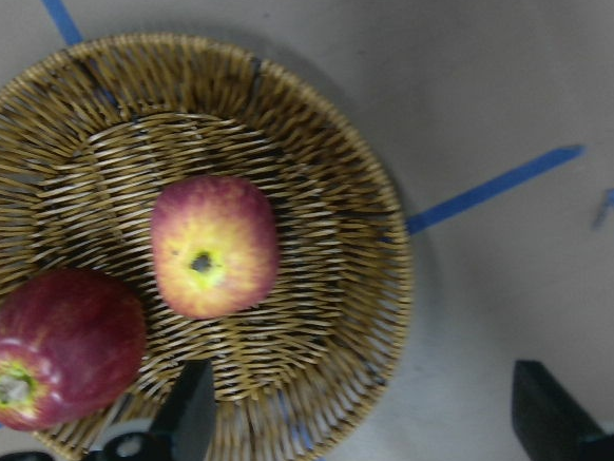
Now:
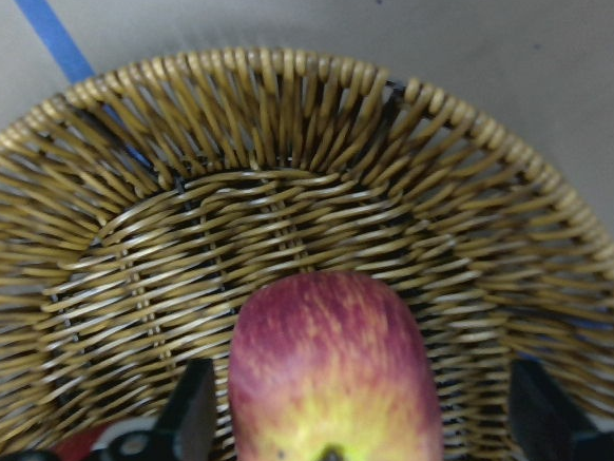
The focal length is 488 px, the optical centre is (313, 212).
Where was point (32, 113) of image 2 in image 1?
[47, 58]
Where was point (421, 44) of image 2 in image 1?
[290, 42]
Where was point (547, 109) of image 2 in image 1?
[366, 89]
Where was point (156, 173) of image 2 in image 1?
[120, 109]
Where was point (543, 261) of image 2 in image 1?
[352, 179]
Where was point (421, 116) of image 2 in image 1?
[277, 82]
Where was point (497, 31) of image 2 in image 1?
[337, 38]
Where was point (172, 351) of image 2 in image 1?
[122, 231]
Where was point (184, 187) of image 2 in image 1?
[137, 120]
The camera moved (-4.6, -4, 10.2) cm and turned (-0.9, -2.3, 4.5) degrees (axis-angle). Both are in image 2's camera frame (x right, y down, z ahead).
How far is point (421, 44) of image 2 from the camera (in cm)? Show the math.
In image 1: (290, 42)
Lens distortion: small
Without the rotation = (290, 42) rotated by (0.9, 2.3, -4.5) degrees = (296, 35)
Parallax in x = 296 - 421 = -125 px
Pixels from centre = 296 - 313 = -17 px
Depth = (focal length · move right - pixels from centre · move ahead) / parallax = (488 · (-4.6) - (-17) · 10.2) / (-125) = (-2244.8 - (-173.4)) / (-125) = -2071.4 / (-125) = 16.6 cm
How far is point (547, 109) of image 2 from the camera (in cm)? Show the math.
In image 1: (366, 89)
Lens distortion: small
Without the rotation = (366, 89) rotated by (0.9, 2.3, -4.5) degrees = (376, 76)
Parallax in x = 376 - 547 = -171 px
Pixels from centre = 376 - 313 = 63 px
Depth = (focal length · move right - pixels from centre · move ahead) / parallax = (488 · (-4.6) - 63 · 10.2) / (-171) = (-2244.8 - 642.6) / (-171) = -2887.4 / (-171) = 16.9 cm
